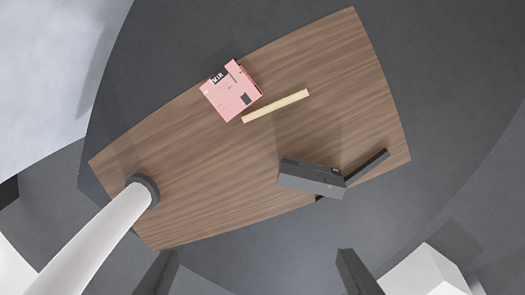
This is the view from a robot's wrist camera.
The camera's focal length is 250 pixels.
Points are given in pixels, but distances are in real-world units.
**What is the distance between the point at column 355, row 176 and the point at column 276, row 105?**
192 millimeters

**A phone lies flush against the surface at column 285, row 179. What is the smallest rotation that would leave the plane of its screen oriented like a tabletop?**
0 degrees

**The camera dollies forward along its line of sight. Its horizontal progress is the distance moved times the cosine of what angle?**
68 degrees

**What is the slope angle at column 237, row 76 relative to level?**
0 degrees

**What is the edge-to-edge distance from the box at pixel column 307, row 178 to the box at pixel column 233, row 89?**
108 millimeters

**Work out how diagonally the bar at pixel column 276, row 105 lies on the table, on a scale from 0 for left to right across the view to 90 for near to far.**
26 degrees

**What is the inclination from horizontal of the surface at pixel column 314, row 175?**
90 degrees

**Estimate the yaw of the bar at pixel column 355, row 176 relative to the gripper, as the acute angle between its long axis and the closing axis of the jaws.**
43 degrees

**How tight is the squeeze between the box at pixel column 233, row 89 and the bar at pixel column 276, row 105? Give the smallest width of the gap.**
9 millimeters

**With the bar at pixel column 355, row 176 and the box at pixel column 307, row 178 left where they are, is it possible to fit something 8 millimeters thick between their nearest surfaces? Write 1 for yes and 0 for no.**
0

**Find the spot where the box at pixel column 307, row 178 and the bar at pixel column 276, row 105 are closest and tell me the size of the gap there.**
82 millimeters

